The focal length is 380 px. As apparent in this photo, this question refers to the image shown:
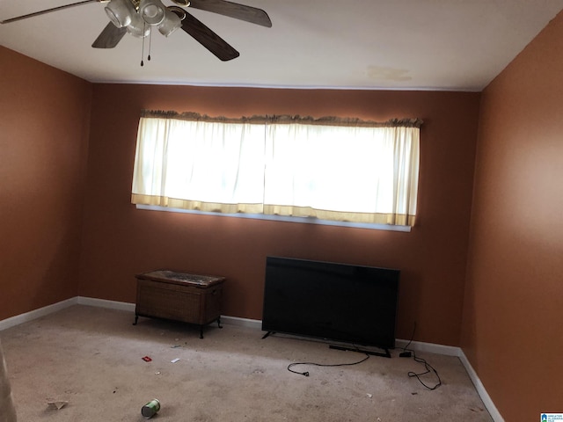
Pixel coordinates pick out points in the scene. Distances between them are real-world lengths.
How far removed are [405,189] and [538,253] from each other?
1.61 meters

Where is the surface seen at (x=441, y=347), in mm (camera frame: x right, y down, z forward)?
(1521, 1303, 3658)

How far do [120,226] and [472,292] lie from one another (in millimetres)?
3672

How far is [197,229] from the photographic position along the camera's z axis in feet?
13.7

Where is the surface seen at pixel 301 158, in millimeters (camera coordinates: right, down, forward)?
(198, -524, 3848)

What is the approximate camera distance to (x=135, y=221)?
432 centimetres

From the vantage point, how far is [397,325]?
147 inches

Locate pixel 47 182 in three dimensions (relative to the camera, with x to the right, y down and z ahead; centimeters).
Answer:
(-239, -29, 392)

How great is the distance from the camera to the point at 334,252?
3.86m

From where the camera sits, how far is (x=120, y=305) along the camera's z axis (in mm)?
4348

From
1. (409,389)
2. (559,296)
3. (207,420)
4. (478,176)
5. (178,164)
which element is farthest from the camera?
(178,164)

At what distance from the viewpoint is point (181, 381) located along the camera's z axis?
9.17 feet

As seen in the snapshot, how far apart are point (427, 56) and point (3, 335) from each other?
4.24m

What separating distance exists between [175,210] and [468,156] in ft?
9.92

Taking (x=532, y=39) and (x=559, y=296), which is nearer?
(x=559, y=296)

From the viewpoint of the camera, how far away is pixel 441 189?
3.66m

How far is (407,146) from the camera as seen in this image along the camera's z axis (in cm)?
364

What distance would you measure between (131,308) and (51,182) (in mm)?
1591

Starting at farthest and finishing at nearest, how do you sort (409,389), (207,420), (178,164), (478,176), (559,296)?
1. (178,164)
2. (478,176)
3. (409,389)
4. (207,420)
5. (559,296)

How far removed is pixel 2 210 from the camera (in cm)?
346

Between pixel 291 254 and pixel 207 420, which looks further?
pixel 291 254

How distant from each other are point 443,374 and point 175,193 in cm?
307

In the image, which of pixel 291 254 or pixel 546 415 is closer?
pixel 546 415
